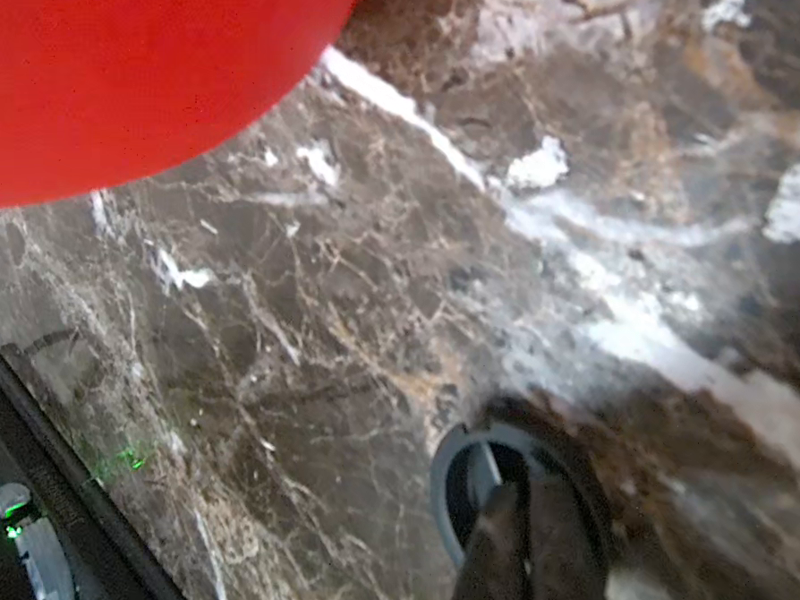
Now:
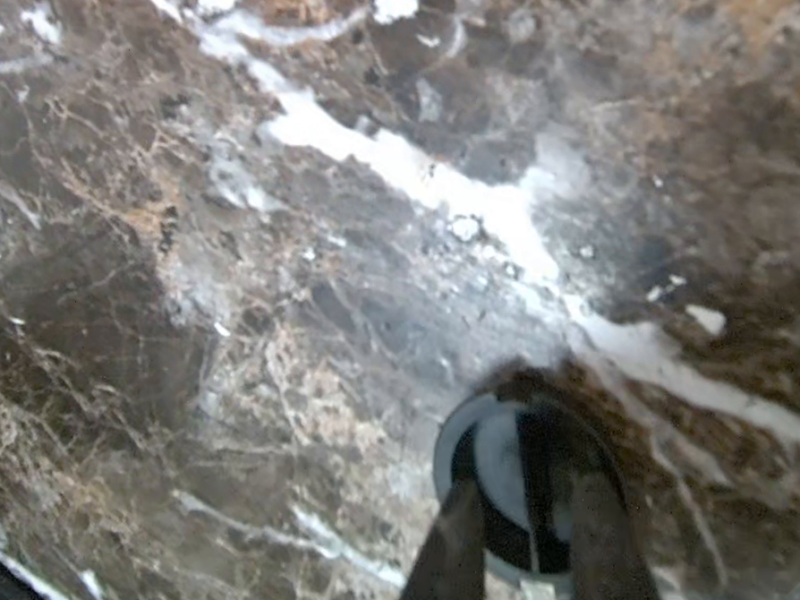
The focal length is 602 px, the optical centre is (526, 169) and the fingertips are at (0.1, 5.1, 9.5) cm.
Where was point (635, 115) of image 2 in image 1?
out of view
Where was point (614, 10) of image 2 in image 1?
out of view
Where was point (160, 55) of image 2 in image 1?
[453, 222]
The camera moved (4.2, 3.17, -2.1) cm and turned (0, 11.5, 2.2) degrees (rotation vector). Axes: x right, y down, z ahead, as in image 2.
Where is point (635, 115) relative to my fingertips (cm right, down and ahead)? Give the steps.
In image 1: out of view, so can't triangulate
Estimated depth: about 9.2 cm
Right of the camera = (x - centre x) * depth / focal length = (635 - 526) * 9.2 / 602 = 1.7 cm
Down from the camera = (y - centre y) * depth / focal length = (115 - 169) * 9.2 / 602 = -0.8 cm
From the fingertips = (right, down, depth) - fingertips = (1.7, -0.8, 9.2) - (0.1, 5.1, 9.5) = (1.6, -5.9, -0.3) cm
Between the fingers? no
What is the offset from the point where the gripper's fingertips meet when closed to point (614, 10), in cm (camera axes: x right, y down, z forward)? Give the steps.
In image 1: out of view, so can't triangulate
Estimated depth: about 9.1 cm
Right of the camera: about 1.3 cm
Down from the camera: about -2.2 cm
From the fingertips = (right, down, depth) - fingertips = (1.3, -2.2, 9.1) - (0.1, 5.1, 9.5) = (1.2, -7.3, -0.4) cm
Between the fingers? no
